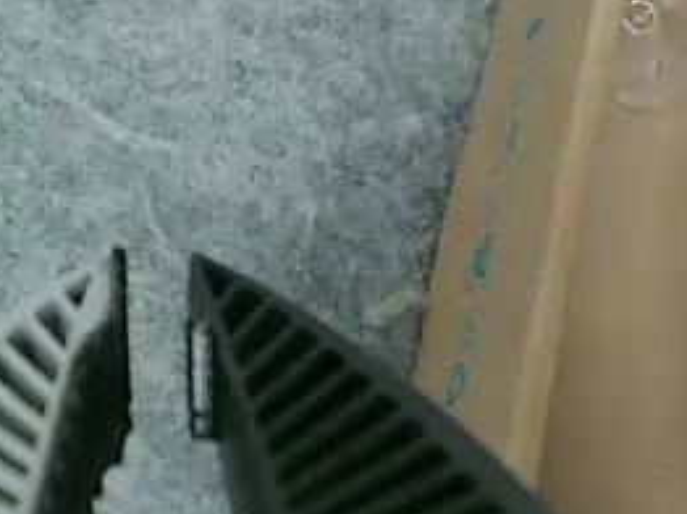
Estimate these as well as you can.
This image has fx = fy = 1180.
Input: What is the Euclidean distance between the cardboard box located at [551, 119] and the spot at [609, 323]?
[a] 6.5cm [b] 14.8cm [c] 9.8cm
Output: [a]
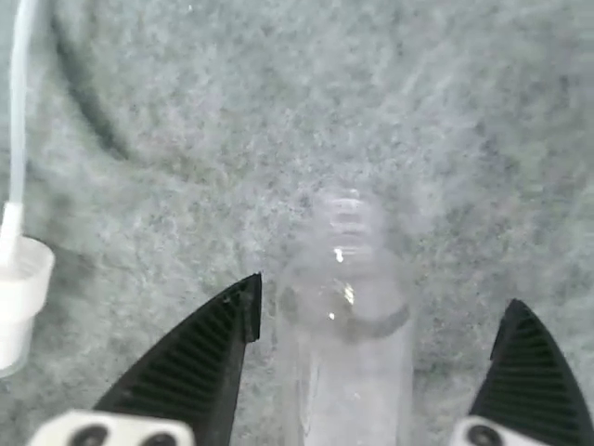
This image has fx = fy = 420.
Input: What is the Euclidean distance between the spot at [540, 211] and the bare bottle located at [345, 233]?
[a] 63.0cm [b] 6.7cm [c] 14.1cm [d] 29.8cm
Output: [b]
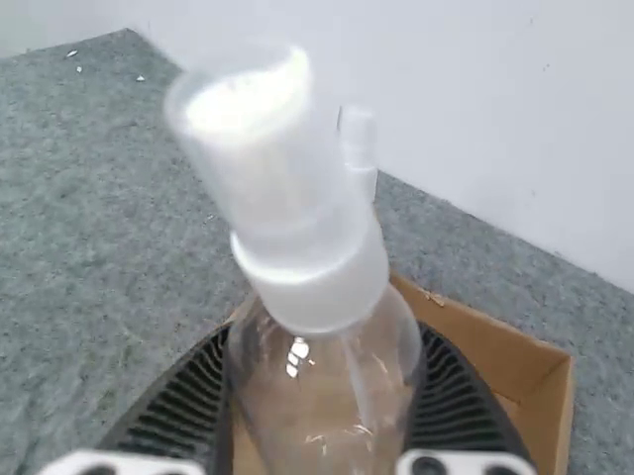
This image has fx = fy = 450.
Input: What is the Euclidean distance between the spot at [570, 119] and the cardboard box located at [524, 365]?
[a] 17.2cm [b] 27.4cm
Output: [a]
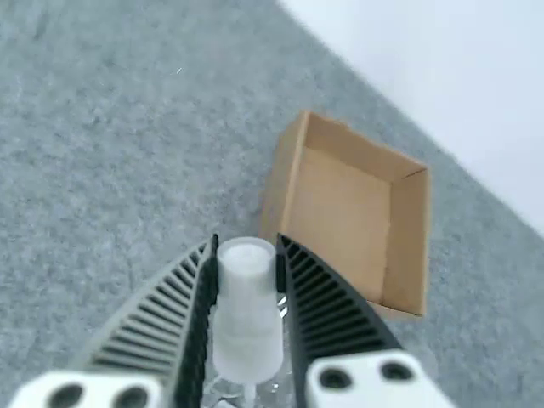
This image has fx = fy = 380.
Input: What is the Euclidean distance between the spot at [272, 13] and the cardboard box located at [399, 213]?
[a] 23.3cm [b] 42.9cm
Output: [a]
